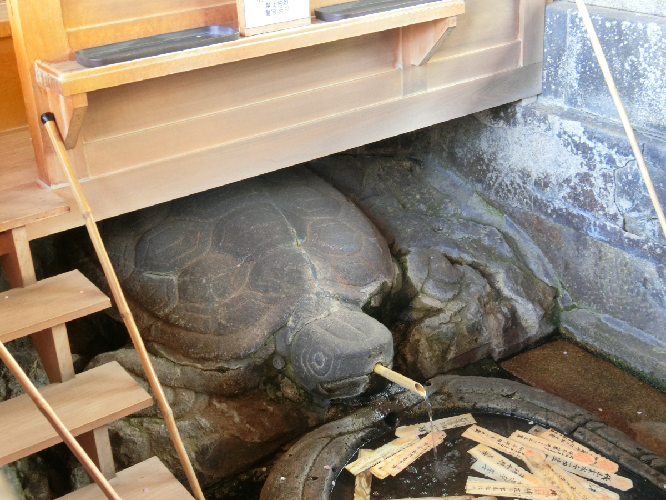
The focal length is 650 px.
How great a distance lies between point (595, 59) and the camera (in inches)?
139

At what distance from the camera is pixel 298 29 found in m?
2.70

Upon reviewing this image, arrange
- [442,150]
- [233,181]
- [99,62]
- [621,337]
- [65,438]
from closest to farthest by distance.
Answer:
[65,438] < [99,62] < [233,181] < [621,337] < [442,150]

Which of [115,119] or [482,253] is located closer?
[115,119]

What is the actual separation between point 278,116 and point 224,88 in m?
0.30

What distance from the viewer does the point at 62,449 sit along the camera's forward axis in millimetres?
3014

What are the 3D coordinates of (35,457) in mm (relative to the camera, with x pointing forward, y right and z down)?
(2969, -1348, 940)

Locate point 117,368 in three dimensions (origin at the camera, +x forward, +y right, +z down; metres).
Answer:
(2.40, -0.79, 0.43)

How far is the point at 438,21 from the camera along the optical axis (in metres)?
3.07

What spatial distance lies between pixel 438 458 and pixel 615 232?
1765 millimetres

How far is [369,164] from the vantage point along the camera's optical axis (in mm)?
4527

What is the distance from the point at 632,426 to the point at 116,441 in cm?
247

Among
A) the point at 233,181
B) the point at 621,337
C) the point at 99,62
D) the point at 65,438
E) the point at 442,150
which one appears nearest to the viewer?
the point at 65,438

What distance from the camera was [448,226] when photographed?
4242mm

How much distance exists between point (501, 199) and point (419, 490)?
2.28 metres

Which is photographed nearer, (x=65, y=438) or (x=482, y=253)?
(x=65, y=438)

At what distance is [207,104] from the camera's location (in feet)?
9.15

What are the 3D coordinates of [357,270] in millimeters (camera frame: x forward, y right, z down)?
(3346, 123, 106)

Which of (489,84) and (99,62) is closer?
(99,62)

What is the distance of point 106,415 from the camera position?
2152 mm

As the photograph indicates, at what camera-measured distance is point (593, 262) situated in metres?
3.81

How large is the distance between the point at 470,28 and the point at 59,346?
2.61m

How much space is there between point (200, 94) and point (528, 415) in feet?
6.47
